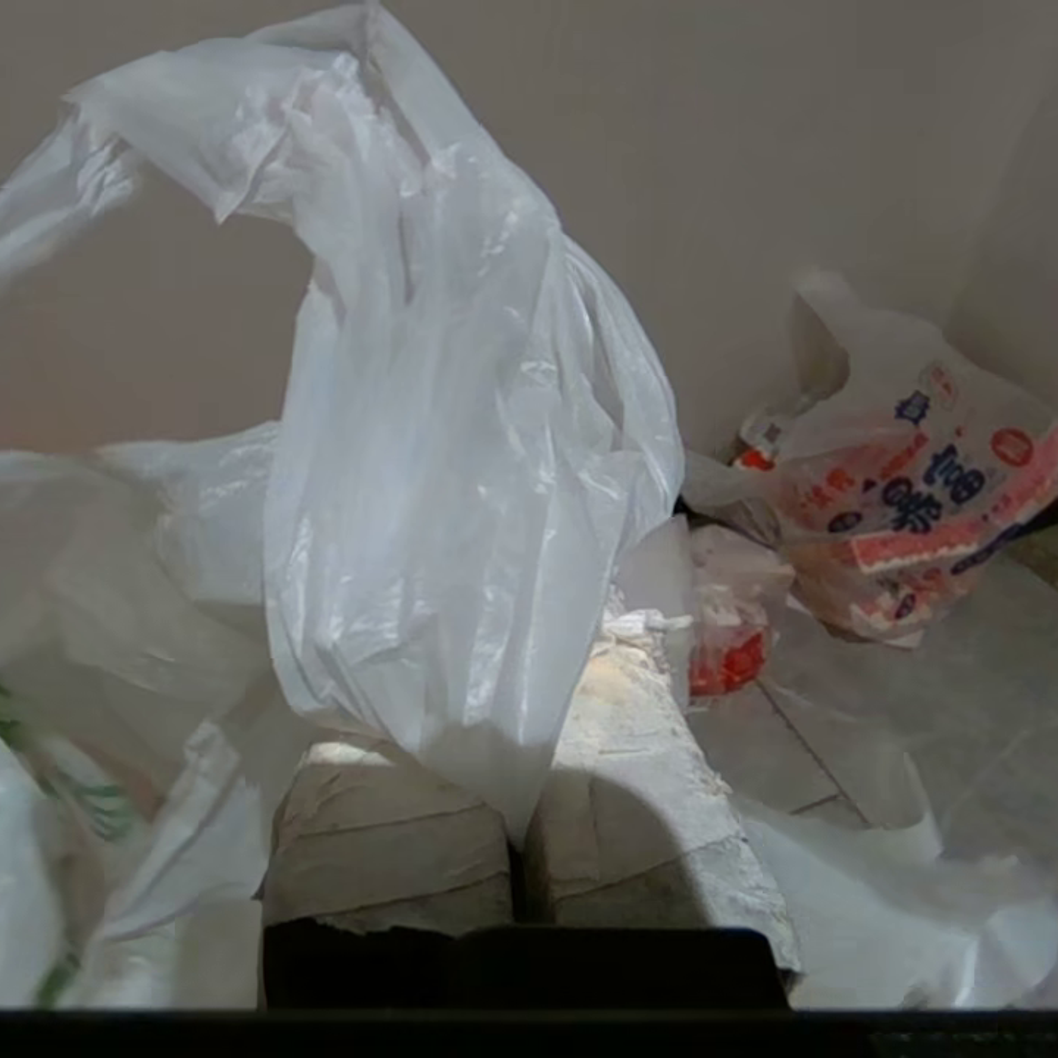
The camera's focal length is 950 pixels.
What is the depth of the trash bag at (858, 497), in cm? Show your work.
Real span ≈ 27.1 cm
Edge pixels: (798, 582), (960, 355)
Span in pixels = √((960 − 798)² + (582 − 355)²) = 279 px
Distance = focal length × real span / span in pixels = 950 × 27.1 / 279 = 92.3 cm
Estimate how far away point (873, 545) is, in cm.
92.7
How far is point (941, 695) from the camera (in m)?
0.943
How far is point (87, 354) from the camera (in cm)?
72.9
